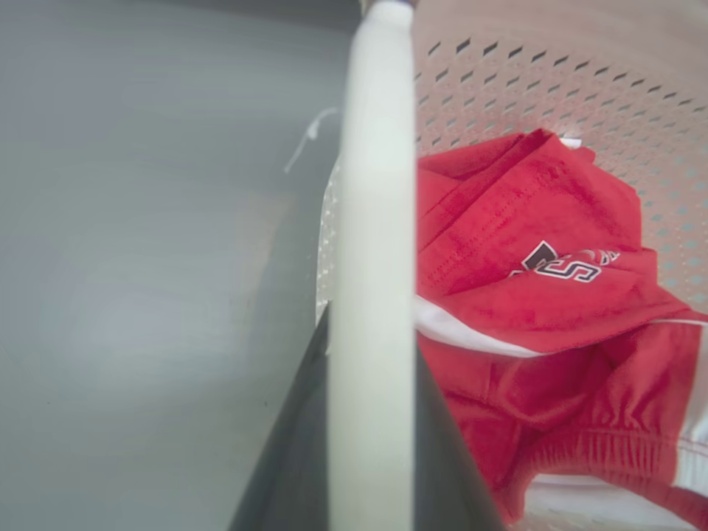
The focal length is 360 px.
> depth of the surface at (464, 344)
0.165m.
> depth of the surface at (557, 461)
0.149m.
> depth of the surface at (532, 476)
0.157m.
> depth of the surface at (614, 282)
0.159m.
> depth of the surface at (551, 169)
0.172m.
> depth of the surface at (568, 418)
0.155m.
